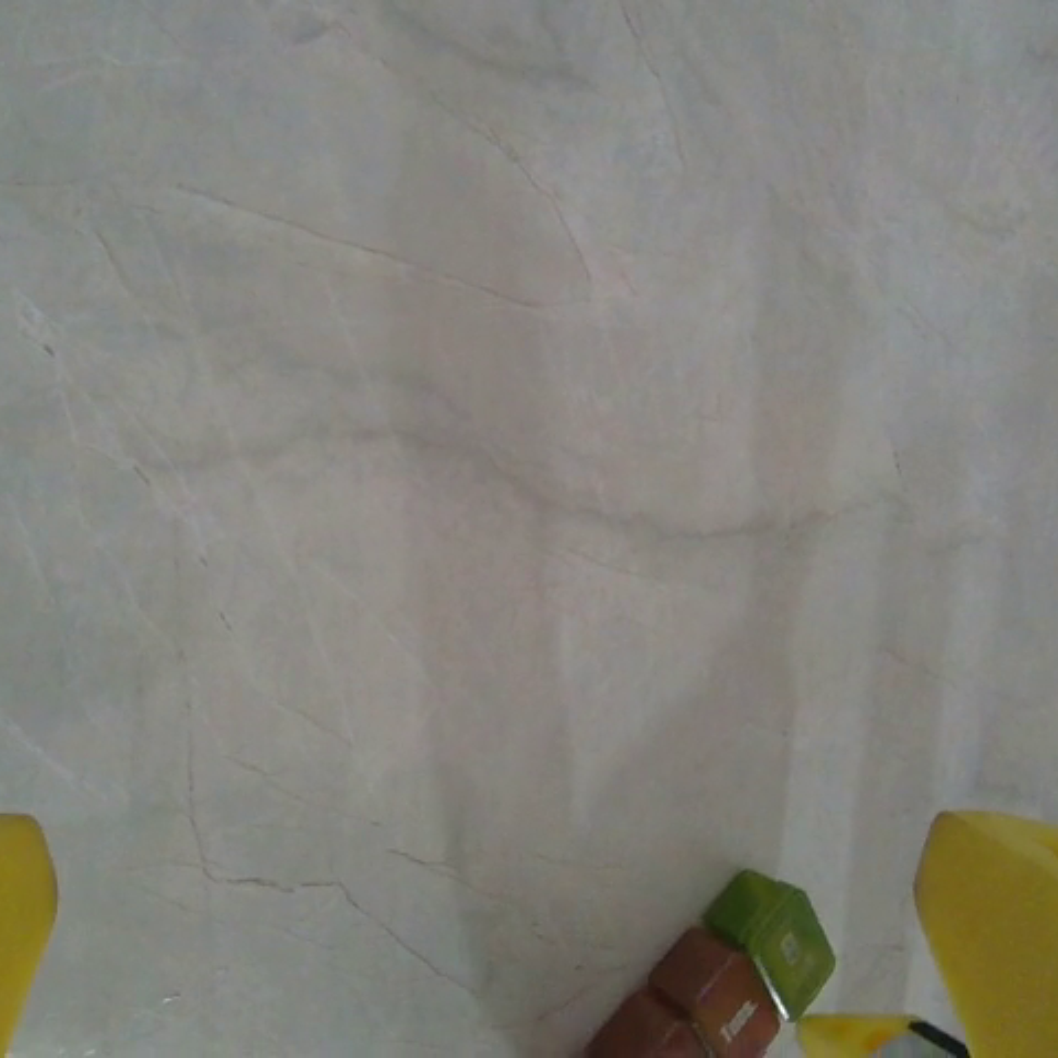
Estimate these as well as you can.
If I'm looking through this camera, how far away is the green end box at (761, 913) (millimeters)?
279 millimeters
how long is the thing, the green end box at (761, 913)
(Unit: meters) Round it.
0.04 meters
